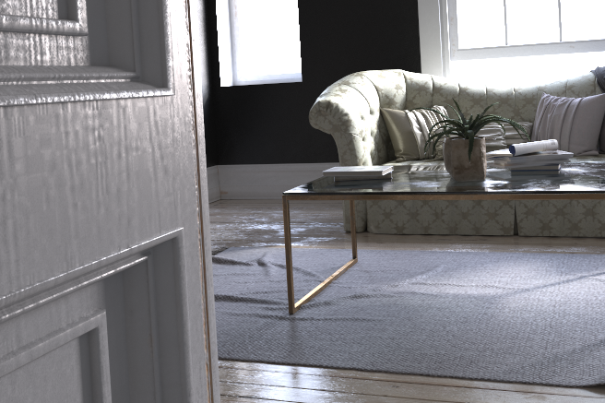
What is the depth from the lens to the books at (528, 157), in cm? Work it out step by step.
Edges: (496, 161), (573, 155)
Physical span across the view ≈ 38.5 cm
Apparent span = √((573 - 496)² + (161 - 155)²) = 77 px
Focal length ≈ 820 px
Distance from the camera = focal length × physical span / apparent span = 820 × 38.5 / 77 = 410.0 cm
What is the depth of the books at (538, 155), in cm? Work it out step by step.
Edges: (510, 159), (573, 154)
Physical span across the view ≈ 31.1 cm
Apparent span = √((573 - 510)² + (159 - 154)²) = 63 px
Distance from the camera = focal length × physical span / apparent span = 820 × 31.1 / 63 = 404.8 cm
